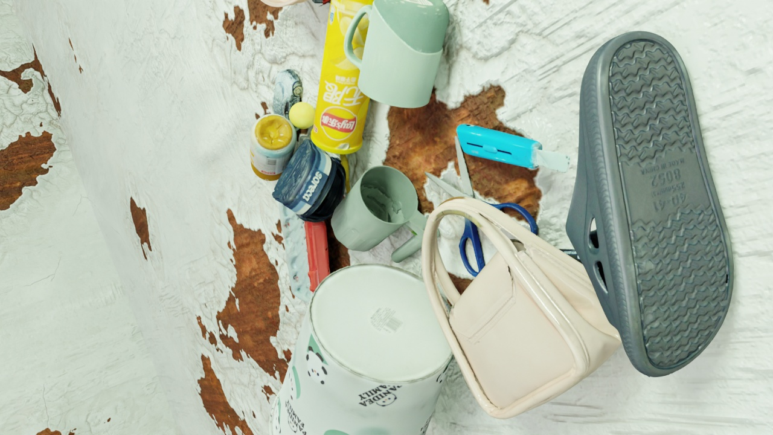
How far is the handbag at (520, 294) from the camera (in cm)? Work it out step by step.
Endpoints: (455, 197), (558, 395)
Real size ≈ 23.8 cm
Apparent size = √((558 - 455)² + (395 - 197)²) = 223 px
Focal length ≈ 550 px
Depth = focal length × real size / apparent size = 550 × 23.8 / 223 = 58.7 cm
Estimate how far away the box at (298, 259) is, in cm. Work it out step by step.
Endpoints: (290, 210), (304, 301)
Real size ≈ 15.7 cm
Apparent size = √((304 - 290)² + (301 - 210)²) = 92 px
Depth = focal length × real size / apparent size = 550 × 15.7 / 92 = 93.9 cm
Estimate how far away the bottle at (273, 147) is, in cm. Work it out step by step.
Endpoints: (273, 114), (273, 180)
Real size ≈ 10.6 cm
Apparent size = 180 - 114 = 66 px
Depth = focal length × real size / apparent size = 550 × 10.6 / 66 = 88.3 cm
